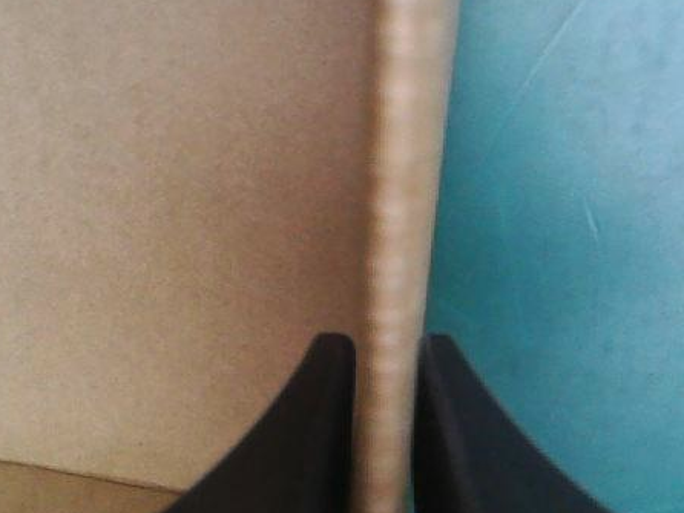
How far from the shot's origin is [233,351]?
18.0 cm

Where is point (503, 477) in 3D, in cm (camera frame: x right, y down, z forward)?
(1.7, 2.3, 8.1)

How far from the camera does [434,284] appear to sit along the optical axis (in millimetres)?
173

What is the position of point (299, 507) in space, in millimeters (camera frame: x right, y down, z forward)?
(-4, 24, 75)

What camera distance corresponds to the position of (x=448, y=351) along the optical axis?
0.113 m

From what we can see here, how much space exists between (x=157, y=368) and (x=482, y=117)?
9.6 centimetres

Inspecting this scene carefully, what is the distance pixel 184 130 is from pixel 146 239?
0.028 meters

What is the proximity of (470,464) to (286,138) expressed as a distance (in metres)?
0.094

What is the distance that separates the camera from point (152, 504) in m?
0.191

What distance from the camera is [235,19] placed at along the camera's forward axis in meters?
0.155

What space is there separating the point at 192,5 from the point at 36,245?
68 millimetres

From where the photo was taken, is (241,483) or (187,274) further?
(187,274)

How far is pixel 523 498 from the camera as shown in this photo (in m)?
0.077

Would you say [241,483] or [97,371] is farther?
[97,371]

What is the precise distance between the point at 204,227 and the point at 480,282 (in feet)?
0.207

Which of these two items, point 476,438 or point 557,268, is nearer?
point 476,438

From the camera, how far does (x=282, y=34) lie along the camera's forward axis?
154 mm

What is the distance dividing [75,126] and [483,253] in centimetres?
9.5

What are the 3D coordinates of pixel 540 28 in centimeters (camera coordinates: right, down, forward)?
(4.2, -4.8, 15.6)

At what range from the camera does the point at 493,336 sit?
0.173m

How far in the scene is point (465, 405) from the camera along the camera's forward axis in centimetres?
9.6
